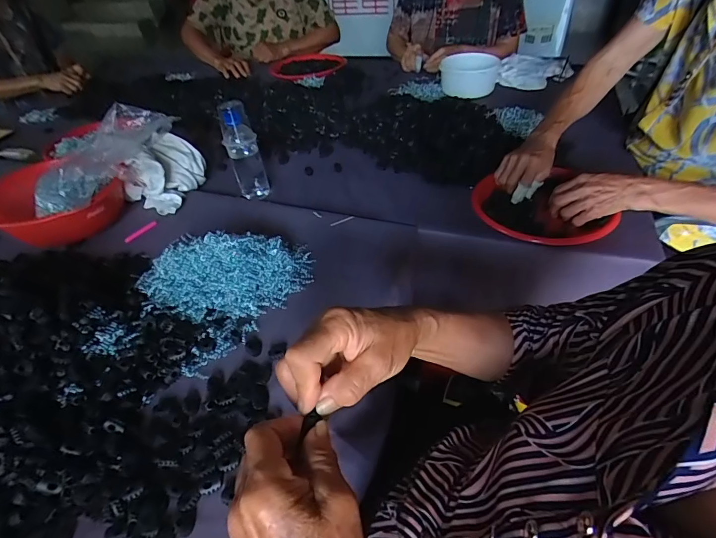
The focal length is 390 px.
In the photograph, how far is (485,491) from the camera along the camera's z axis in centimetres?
30.0

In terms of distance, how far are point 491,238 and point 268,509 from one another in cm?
56.2

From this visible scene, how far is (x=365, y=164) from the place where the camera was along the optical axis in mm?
909

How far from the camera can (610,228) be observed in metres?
0.622

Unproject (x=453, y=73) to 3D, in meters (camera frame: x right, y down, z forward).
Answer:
(0.268, -0.546, 1.100)

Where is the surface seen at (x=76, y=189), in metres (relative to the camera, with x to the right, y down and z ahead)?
(-0.425, -0.119, 0.594)

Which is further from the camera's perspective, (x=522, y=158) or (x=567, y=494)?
(x=522, y=158)

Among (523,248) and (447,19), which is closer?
(523,248)

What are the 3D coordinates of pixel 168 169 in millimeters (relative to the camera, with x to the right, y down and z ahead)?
(-388, -203, 809)

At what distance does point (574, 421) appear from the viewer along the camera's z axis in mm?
257

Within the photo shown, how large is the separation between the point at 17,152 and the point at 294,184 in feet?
2.692

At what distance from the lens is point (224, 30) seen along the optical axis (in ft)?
5.368

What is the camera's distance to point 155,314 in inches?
20.89

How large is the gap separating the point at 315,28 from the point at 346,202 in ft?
3.920

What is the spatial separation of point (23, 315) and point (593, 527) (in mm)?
584

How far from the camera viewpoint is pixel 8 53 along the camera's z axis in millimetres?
1454

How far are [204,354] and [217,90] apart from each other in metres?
0.983

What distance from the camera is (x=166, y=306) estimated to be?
547 millimetres

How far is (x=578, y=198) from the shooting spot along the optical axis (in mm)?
626

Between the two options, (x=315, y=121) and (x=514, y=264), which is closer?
(x=514, y=264)

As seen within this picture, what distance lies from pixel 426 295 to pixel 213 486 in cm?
46.5

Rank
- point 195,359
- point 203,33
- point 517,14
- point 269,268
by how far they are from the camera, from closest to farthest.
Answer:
point 195,359, point 269,268, point 517,14, point 203,33

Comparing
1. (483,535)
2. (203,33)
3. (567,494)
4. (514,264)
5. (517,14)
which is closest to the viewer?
(567,494)
